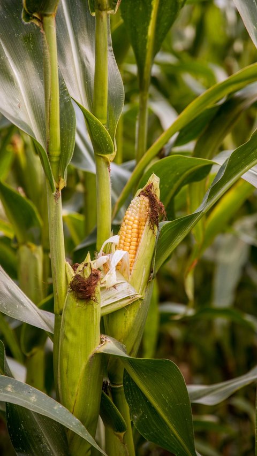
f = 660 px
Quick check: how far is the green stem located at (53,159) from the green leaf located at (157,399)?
In the real scene, the green stem located at (53,159) and the green leaf located at (157,399) are separated by 317 mm, point to point.
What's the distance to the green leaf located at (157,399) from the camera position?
From where the picture was taken, the green leaf located at (157,399) is about 807 mm away.
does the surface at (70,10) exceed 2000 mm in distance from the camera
Nope
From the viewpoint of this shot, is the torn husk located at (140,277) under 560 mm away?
Nope
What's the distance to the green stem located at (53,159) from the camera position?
The depth of the green stem located at (53,159) is 774 mm.
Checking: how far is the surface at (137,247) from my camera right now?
In camera coordinates, the surface at (137,247) has a depth of 805 mm.
